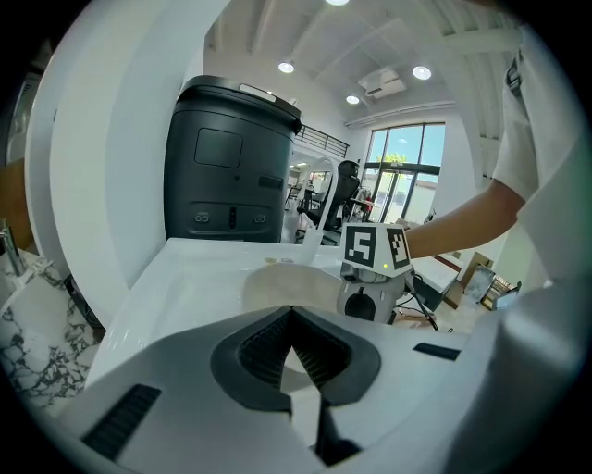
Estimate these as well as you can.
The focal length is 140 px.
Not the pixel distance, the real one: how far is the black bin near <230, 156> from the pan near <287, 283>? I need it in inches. 17.9 in
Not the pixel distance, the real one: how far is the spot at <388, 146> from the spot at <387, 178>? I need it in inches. 53.0 in
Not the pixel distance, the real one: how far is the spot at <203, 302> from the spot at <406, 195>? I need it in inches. 227.4 in
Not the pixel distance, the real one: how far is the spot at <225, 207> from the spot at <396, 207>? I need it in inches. 220.7 in
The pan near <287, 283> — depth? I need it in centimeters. I'd estimate 37.8 cm.
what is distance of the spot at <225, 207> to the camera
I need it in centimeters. 48.3 cm, roughly.
